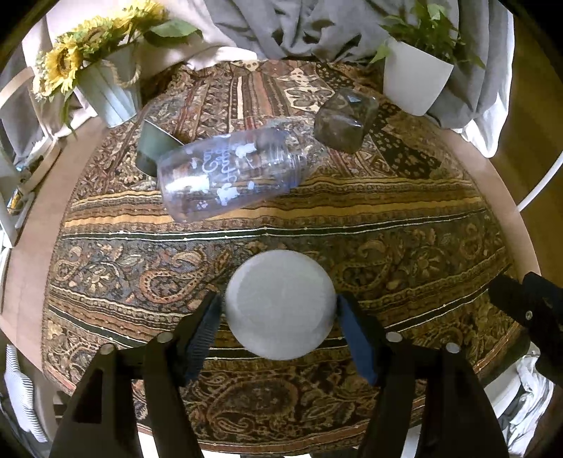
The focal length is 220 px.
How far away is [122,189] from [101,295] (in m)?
0.139

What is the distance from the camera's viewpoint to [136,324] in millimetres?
150

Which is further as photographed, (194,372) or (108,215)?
(108,215)

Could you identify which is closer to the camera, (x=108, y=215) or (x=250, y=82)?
(x=108, y=215)

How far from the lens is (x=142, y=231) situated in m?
0.193

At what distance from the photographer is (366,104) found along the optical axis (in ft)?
0.721

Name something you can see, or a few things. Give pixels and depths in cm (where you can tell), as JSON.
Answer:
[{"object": "green cup", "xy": [155, 144], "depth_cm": 19.5}, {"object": "pale grey cup", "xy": [280, 304], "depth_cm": 10.8}, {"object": "clear plastic bottle", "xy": [229, 173]}, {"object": "white plant pot", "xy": [415, 81], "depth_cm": 27.3}, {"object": "patterned cloth", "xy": [387, 218], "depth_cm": 20.3}, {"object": "dark smoky glass", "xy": [343, 120]}]

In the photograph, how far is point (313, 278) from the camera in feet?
0.374

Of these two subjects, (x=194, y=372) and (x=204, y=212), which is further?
(x=204, y=212)

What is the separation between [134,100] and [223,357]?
0.477 meters

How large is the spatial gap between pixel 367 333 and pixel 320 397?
98 mm

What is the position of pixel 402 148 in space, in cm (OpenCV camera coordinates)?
(18.2, -13.5, 26.2)

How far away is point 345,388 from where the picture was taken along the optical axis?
0.437 ft

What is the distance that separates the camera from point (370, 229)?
0.197m

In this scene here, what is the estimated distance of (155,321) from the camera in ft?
0.504

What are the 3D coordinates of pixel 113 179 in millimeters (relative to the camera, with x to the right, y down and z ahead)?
(-233, -84, 230)

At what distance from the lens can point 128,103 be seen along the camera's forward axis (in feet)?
0.942

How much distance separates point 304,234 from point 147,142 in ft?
0.665
